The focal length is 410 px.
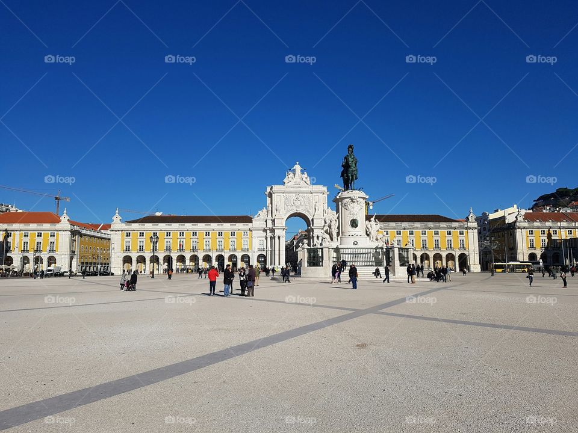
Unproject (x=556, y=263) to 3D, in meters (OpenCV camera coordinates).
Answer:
(50.05, 8.73, 76.69)

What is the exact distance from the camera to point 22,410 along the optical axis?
12.9 ft

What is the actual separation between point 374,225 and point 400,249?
148 inches

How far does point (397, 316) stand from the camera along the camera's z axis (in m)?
9.91

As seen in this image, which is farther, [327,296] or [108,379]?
[327,296]

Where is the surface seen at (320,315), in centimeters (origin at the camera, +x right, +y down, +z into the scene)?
(77, 242, 1002)

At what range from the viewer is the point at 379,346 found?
652 centimetres

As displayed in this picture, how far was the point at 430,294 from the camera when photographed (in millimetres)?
16484

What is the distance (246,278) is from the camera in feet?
55.9

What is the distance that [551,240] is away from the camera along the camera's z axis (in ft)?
250

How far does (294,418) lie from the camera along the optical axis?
3771 millimetres

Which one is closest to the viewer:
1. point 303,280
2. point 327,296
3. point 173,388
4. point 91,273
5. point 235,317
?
point 173,388

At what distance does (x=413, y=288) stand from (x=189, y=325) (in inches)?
543

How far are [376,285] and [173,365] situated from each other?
60.6ft

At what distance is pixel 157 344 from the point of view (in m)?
6.78

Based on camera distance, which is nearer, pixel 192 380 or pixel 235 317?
pixel 192 380

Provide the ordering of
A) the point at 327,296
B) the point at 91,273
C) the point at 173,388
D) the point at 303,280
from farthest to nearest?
1. the point at 91,273
2. the point at 303,280
3. the point at 327,296
4. the point at 173,388

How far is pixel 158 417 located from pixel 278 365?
194 cm

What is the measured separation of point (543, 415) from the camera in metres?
3.76

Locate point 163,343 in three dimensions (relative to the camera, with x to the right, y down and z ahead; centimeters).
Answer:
(-211, 213, 688)

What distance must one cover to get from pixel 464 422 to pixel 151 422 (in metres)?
2.80

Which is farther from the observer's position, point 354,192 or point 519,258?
point 519,258

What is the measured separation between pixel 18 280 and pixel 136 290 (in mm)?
25025
